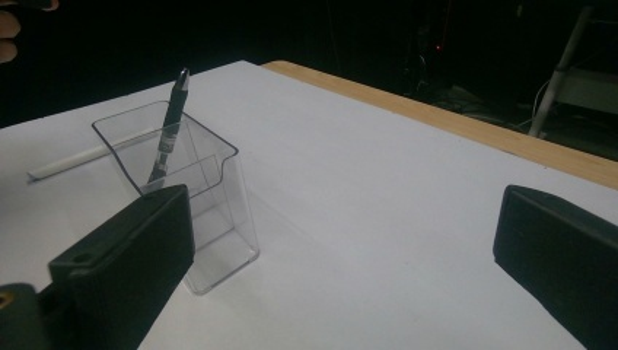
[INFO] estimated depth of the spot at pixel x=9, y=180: 36.8 cm
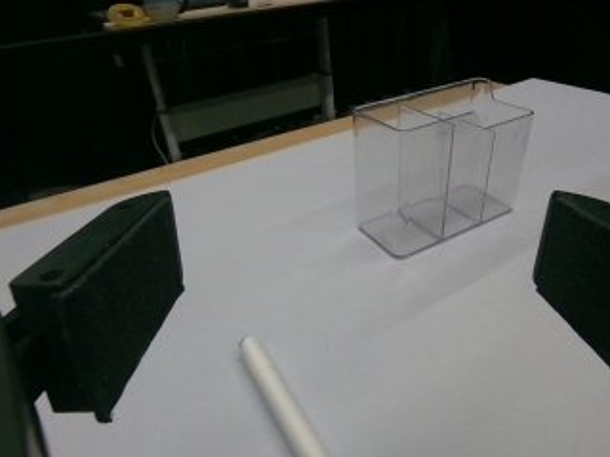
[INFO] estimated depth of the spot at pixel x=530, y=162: 41.7 cm
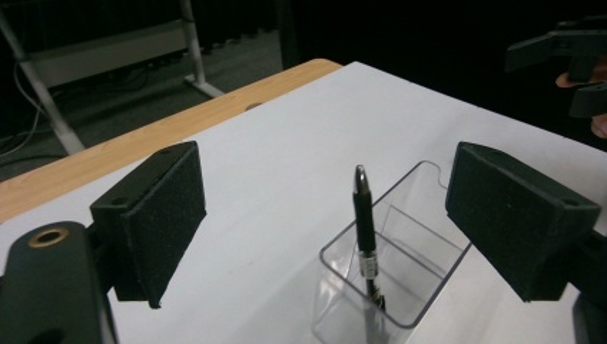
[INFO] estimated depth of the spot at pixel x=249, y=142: 42.7 cm
